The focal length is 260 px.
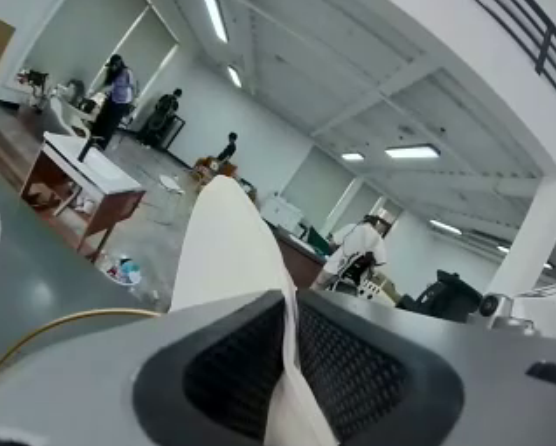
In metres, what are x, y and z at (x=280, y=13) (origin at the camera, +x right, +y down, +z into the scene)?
(0.015, -2.284, 2.308)

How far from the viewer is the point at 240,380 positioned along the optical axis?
100mm

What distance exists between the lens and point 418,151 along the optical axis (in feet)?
9.231

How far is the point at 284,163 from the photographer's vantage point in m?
5.174

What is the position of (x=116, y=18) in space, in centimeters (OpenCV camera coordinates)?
(-268.6, -313.2, 303.4)

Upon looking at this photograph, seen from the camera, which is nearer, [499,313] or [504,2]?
[499,313]

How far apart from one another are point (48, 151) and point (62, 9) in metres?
2.722

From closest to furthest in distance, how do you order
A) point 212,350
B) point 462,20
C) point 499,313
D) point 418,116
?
point 212,350, point 499,313, point 462,20, point 418,116

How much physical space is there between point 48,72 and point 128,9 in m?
1.678

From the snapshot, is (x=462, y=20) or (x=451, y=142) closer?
(x=462, y=20)

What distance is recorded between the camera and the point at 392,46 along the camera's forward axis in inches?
71.50

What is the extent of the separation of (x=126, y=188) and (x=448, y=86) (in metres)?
2.665

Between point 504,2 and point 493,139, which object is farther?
point 493,139

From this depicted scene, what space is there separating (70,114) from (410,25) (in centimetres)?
415.1

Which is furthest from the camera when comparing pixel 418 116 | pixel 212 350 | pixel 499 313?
pixel 418 116

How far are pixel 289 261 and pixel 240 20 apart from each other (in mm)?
3381

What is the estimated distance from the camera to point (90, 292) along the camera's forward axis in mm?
1262

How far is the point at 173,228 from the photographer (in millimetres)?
3389

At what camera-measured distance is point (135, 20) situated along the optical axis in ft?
11.197

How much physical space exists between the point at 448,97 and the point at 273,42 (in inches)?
97.01

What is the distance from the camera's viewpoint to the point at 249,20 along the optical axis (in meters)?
2.807

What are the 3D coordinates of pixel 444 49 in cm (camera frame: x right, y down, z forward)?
(103.9, -101.5, 121.1)

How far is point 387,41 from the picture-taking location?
178.4 cm
